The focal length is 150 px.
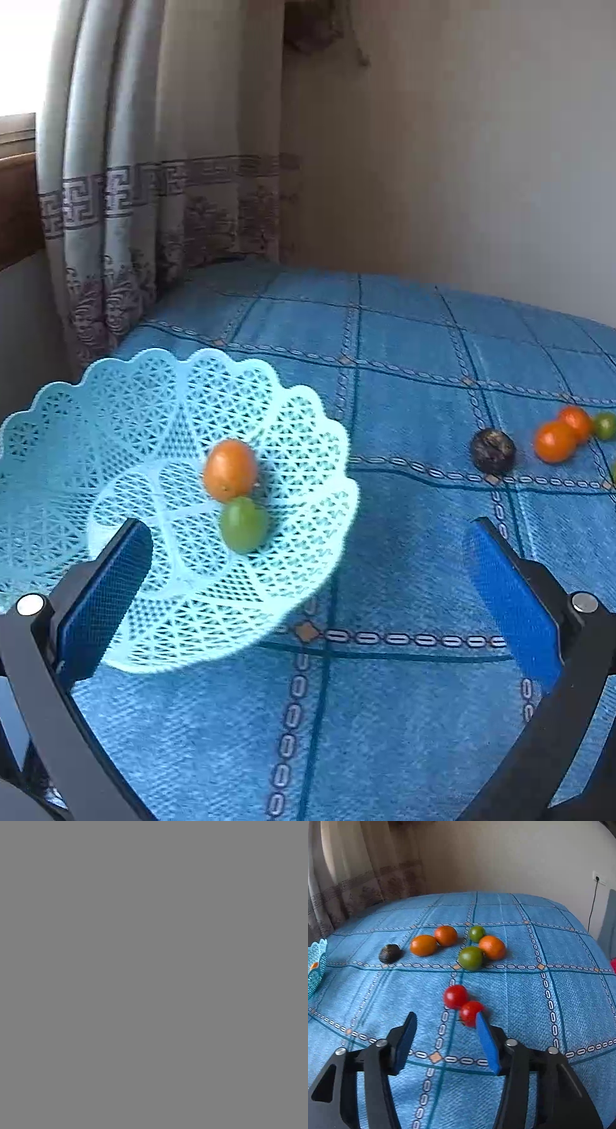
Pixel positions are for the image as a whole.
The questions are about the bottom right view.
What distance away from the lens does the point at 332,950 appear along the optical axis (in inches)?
11.30

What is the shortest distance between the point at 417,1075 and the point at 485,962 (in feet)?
0.56

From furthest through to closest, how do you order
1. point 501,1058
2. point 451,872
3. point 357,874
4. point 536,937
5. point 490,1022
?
point 451,872 > point 357,874 > point 536,937 > point 490,1022 > point 501,1058

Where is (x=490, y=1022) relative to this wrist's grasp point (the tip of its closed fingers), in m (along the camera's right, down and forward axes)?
(0.043, 0.012, 0.021)

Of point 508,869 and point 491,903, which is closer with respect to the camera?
point 491,903

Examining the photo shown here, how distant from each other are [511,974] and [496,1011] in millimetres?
61

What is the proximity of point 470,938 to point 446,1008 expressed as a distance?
13.3 cm

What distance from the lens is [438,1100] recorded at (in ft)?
0.31

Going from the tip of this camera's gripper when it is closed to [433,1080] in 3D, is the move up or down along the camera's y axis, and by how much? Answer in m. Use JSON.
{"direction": "down", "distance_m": 0.060}

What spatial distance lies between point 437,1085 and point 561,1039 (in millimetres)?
135

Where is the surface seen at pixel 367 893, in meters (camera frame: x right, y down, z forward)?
(-0.443, -0.402, 0.515)

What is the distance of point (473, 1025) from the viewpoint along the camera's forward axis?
0.14 m

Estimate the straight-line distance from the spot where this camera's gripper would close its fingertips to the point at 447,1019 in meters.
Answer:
0.03

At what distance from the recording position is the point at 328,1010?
0.16 metres

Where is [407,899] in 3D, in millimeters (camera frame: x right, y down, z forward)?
(-205, -299, 489)

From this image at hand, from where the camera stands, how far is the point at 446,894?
1.595 ft

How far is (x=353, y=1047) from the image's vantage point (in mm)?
127

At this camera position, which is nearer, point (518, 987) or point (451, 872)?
point (518, 987)

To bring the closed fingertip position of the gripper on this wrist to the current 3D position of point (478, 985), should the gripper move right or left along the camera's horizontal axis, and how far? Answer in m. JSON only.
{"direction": "right", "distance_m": 0.033}

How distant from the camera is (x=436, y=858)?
33.11 inches

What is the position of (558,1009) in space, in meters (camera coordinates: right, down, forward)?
(0.117, 0.040, 0.143)

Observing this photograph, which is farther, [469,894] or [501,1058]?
[469,894]

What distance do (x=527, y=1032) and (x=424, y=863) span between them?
124.4 cm

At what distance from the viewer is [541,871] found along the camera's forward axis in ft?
2.52

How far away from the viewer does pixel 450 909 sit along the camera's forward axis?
1.170 feet

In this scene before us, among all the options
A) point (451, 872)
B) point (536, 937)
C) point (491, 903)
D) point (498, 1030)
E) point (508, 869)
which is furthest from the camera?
point (451, 872)

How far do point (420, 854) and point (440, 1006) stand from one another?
47.61 inches
